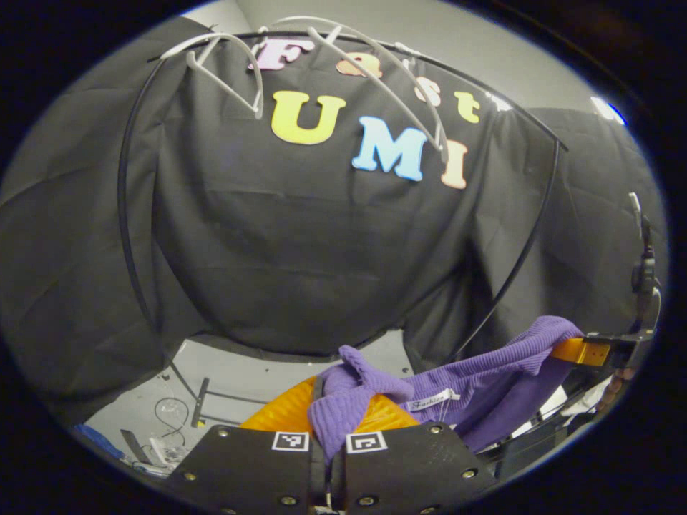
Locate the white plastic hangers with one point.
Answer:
(237, 64)

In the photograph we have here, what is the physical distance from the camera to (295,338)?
3.545 feet

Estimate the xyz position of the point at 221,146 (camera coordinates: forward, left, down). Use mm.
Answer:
(757, 502, -538)

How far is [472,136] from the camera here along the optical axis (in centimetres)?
100.9

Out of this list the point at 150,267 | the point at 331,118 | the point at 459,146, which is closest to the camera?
the point at 150,267

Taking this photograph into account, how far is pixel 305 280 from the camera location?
3.358 feet

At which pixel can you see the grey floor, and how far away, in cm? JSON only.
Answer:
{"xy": [237, 379], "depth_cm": 81.1}

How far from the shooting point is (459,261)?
48.14 inches

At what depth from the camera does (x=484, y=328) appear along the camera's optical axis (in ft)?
3.07

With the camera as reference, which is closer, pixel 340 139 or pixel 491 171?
pixel 340 139

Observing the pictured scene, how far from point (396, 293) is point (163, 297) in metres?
1.19

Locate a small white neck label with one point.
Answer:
(434, 400)

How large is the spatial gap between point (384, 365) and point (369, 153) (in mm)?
1269

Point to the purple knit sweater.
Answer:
(473, 372)

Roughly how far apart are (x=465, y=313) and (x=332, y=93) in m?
1.49

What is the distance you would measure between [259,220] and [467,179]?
113.4 cm

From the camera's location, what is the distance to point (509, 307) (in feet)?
2.70

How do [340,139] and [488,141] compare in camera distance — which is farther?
[488,141]

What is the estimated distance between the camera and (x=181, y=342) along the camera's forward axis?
0.83m

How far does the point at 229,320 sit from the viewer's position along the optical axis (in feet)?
3.25

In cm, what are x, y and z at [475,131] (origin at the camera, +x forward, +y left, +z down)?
(99.7, -81.5, -85.8)

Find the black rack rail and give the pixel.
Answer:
[122,186]
